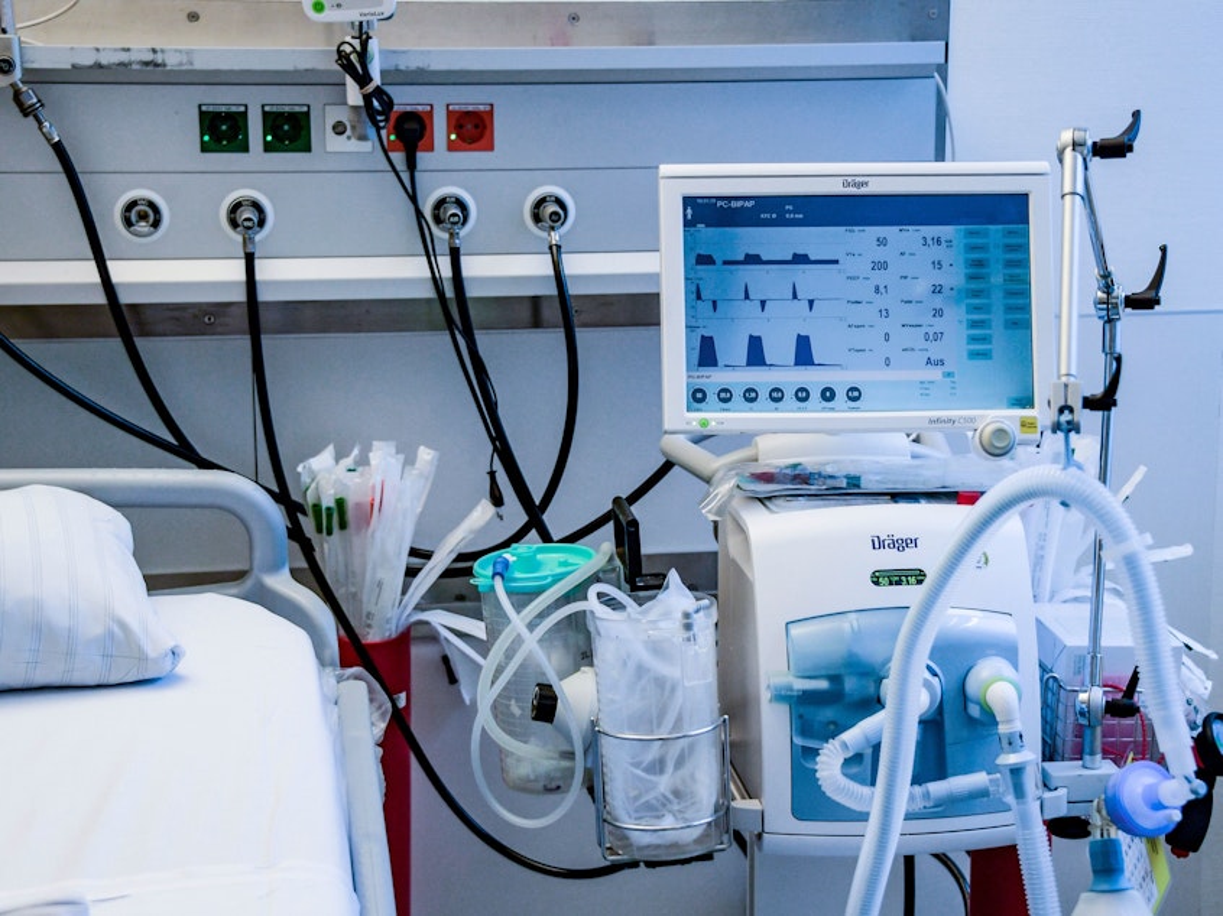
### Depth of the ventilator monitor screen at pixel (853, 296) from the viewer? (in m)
1.955 metres

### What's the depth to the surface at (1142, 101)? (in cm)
252.4 centimetres

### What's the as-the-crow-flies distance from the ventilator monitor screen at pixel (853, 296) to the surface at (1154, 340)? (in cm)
78.3 centimetres

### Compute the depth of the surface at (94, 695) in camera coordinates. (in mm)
1794 millimetres

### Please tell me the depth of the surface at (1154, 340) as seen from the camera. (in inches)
100.8 inches

